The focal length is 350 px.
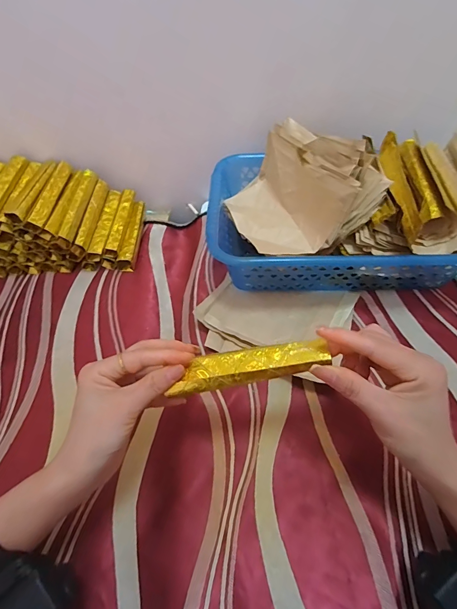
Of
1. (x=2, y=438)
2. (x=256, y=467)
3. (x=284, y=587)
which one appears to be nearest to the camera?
(x=284, y=587)

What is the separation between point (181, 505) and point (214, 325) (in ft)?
0.61

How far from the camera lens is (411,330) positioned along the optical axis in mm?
414

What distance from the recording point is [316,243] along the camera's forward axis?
398 mm

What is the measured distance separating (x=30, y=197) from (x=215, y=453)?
16.46 inches

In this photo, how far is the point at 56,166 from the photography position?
516 mm

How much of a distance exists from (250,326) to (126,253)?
219mm

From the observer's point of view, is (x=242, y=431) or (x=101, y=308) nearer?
(x=242, y=431)

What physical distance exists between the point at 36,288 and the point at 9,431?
21.1 centimetres

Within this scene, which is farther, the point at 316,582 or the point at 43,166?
the point at 43,166

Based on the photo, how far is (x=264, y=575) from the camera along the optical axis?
27.4 centimetres

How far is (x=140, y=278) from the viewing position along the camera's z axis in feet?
1.65

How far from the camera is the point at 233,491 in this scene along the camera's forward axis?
31.3 centimetres

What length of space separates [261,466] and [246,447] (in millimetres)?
22

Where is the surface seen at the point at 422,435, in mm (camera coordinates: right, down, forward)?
(131, 88, 234)

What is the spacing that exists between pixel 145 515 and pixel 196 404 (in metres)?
0.11

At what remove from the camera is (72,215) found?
481mm

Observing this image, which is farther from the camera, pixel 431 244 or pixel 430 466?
pixel 431 244

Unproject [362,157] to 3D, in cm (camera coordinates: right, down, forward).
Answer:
(15.1, -16.6, 39.2)

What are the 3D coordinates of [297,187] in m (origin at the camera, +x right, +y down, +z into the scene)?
(0.082, -0.140, 0.416)

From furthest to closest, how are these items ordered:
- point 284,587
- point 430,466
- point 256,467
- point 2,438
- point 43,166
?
point 43,166
point 2,438
point 256,467
point 284,587
point 430,466

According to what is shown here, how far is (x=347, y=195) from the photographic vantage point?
1.216ft

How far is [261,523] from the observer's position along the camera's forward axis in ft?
0.97
